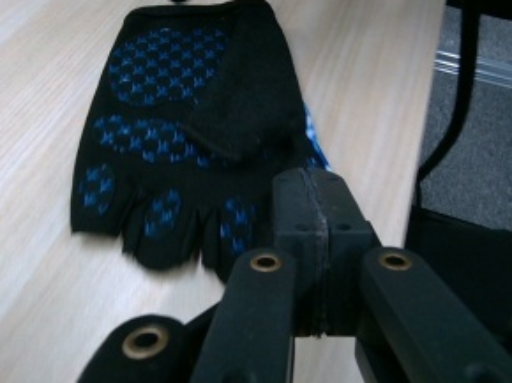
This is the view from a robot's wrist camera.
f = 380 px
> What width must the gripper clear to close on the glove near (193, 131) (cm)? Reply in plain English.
That'd be about 8.5 cm.
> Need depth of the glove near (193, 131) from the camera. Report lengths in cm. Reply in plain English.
Close to 13.8 cm.
